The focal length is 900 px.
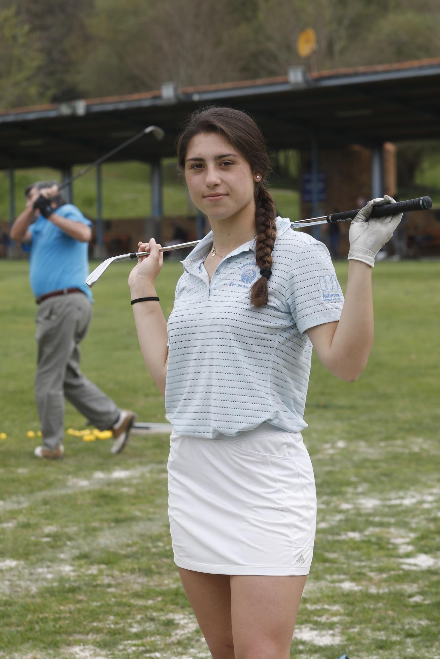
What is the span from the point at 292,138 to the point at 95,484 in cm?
2455

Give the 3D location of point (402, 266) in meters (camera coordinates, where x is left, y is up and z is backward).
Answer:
(-4.57, 1.57, -22.42)

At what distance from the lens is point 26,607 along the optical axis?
399cm

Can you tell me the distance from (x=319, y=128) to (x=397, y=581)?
24.0 meters

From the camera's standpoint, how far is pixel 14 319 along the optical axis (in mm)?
15531

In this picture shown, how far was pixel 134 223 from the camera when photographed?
32.2 m

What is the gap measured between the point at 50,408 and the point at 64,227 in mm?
1326

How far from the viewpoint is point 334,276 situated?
7.30ft

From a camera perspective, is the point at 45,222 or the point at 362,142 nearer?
the point at 45,222

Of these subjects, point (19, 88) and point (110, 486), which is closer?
point (110, 486)

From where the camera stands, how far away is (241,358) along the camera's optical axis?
2.24m

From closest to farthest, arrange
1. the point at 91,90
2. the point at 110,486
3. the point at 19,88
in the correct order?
the point at 110,486 → the point at 19,88 → the point at 91,90

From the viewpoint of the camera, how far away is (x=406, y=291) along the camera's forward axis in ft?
56.4

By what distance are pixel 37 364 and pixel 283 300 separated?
4672mm

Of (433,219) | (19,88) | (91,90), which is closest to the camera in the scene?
(433,219)

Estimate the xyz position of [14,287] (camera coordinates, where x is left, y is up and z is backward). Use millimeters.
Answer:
(4471, 906, -19453)

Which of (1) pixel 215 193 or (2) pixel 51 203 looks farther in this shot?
(2) pixel 51 203

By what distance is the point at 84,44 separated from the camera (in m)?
64.2

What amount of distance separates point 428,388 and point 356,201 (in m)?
20.3

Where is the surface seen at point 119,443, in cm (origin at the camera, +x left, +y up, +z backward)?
(77, -87, -687)

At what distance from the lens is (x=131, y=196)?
169ft

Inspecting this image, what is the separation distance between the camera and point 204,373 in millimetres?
2285

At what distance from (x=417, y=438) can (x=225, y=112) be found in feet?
17.5
